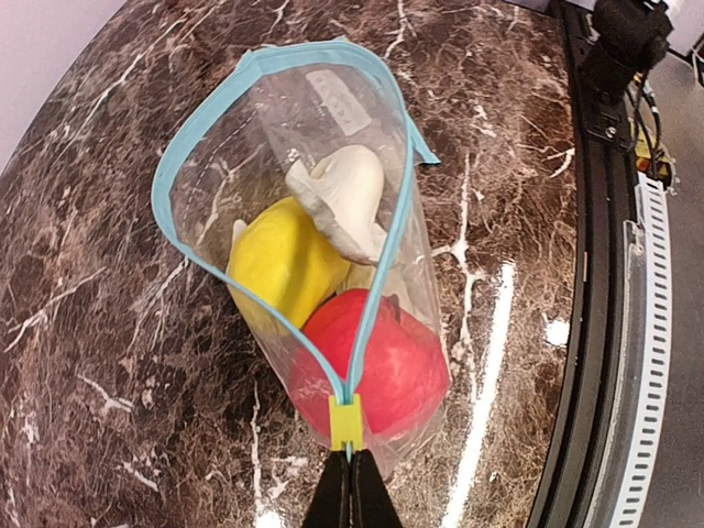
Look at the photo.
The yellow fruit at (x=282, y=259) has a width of 5 cm.
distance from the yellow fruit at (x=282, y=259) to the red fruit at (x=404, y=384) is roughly 8 cm
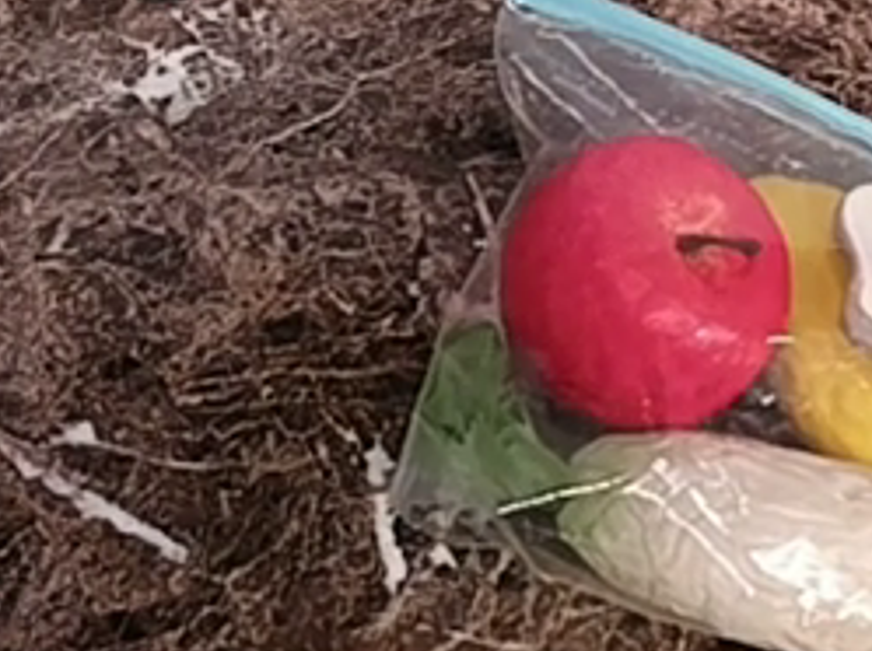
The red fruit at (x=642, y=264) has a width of 7 cm.
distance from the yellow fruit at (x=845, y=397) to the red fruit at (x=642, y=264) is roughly 7 cm
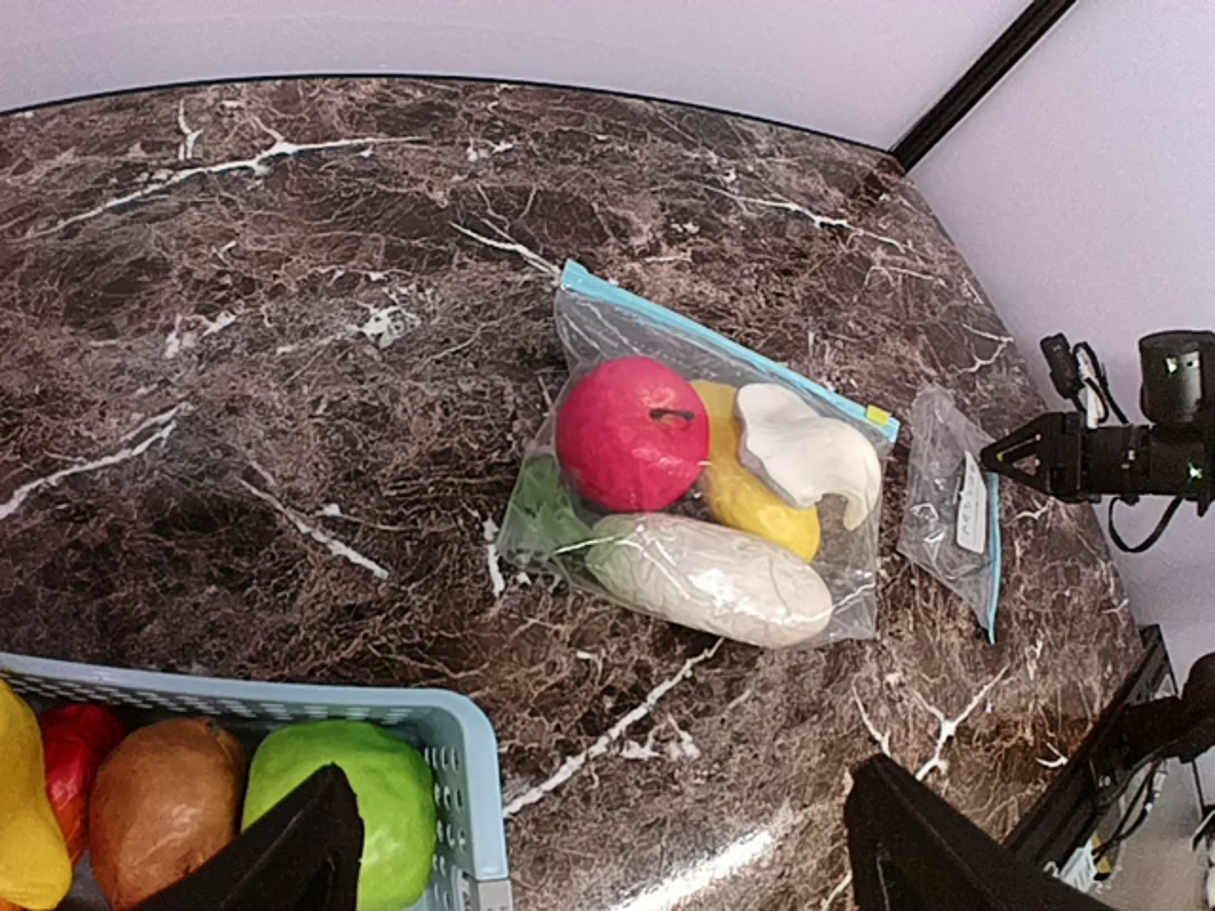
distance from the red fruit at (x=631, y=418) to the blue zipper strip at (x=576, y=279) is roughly 10 cm
